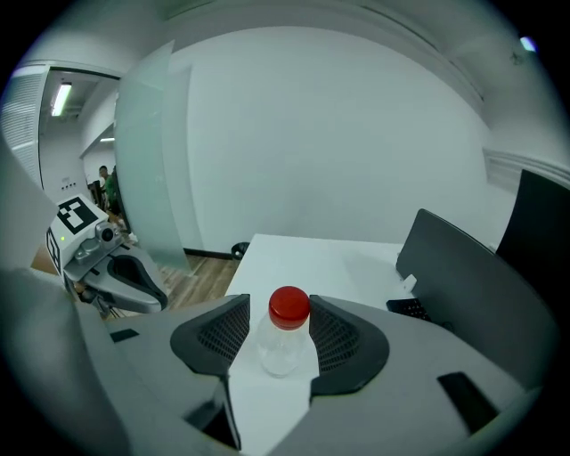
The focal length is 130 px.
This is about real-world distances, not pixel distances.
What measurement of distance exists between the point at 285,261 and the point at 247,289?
17.3 centimetres

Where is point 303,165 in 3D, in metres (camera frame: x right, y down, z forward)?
(0.166, -0.526, 1.063)

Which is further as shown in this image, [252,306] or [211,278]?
[211,278]

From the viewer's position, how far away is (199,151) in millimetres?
1055

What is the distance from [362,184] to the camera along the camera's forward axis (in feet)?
3.556

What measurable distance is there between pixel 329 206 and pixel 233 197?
90.8 cm

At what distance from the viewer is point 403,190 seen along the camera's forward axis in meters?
1.049

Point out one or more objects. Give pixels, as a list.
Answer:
- bottle (281, 346)

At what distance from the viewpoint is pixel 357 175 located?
105.6 cm

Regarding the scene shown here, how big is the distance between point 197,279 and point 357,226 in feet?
5.794

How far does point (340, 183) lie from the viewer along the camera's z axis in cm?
109.8

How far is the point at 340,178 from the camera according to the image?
108.2 centimetres

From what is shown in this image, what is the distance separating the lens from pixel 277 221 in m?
1.310

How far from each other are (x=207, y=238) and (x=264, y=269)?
1321 millimetres

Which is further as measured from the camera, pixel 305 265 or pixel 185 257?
pixel 185 257

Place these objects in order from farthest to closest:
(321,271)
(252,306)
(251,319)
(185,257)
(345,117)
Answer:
(185,257), (345,117), (321,271), (252,306), (251,319)

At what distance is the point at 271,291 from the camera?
358 millimetres

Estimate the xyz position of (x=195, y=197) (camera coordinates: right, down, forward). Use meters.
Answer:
(-0.921, -0.323, 1.256)
